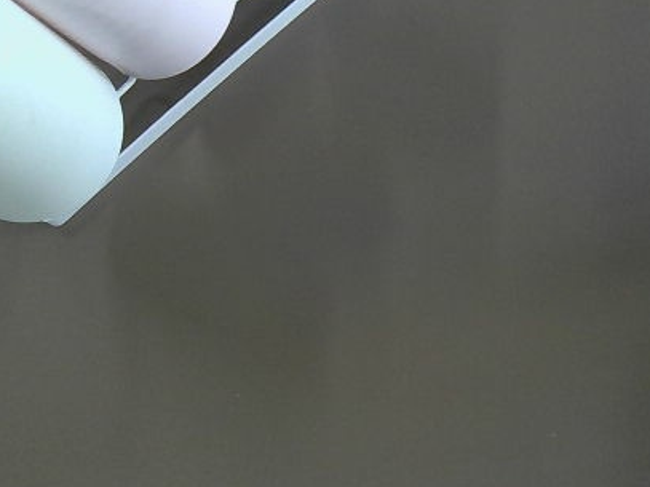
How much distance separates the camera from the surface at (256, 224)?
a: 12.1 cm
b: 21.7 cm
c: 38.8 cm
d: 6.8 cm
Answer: c
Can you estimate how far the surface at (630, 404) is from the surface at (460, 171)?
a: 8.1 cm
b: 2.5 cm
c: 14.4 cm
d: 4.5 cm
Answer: c
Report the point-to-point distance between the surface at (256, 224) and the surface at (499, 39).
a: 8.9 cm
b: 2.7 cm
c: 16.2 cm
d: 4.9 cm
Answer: c
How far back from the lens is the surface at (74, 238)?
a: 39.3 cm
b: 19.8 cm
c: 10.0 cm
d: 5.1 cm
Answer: a
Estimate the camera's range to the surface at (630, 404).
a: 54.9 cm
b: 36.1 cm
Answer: b
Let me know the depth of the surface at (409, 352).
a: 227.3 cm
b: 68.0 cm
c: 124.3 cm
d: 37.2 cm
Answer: d
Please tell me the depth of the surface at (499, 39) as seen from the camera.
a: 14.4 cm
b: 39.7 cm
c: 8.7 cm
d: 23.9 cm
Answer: b
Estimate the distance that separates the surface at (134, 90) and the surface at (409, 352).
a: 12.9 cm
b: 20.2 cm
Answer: b
